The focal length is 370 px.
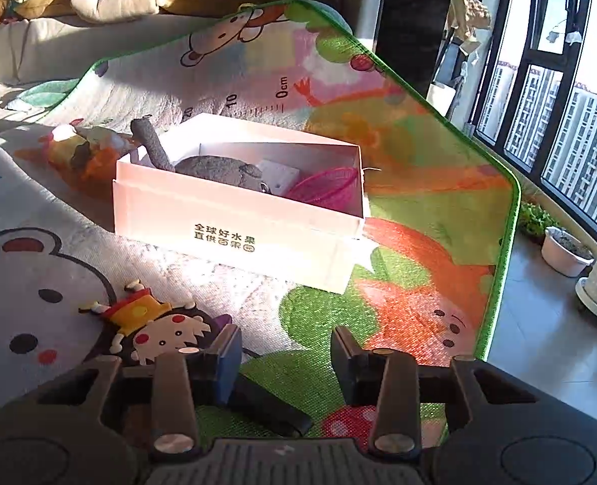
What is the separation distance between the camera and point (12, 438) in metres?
0.04

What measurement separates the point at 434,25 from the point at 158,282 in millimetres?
1282

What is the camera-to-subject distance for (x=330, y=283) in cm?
29.3

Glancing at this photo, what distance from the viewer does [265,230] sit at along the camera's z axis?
10.88 inches

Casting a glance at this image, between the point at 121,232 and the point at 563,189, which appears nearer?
the point at 121,232

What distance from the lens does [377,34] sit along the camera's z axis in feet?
3.20

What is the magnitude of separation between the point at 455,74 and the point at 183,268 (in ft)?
11.93

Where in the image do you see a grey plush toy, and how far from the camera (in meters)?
[219, 170], 0.283 meters

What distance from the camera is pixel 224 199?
0.27m

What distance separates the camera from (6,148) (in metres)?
0.39

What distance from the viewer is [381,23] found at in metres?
1.06

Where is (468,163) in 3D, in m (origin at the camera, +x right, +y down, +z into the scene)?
(0.251, -0.116, 0.506)

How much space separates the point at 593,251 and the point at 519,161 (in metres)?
1.28

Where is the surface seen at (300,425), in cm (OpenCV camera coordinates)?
(0.2, 9.5, 17.9)

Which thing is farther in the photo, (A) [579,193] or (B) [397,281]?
(A) [579,193]

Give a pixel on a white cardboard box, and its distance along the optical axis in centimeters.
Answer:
[229,233], 28.1 centimeters

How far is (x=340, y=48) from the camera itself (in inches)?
25.22

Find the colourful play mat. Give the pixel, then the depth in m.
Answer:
(430, 187), 0.494 m

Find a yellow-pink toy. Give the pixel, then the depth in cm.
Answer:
[78,147], 38.0 cm

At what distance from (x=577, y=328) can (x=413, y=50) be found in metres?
1.34

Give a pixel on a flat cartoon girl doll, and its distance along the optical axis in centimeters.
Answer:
(159,323), 22.3 centimeters

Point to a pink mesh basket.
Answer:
(325,192)

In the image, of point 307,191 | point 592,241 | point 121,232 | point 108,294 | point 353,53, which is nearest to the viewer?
point 108,294
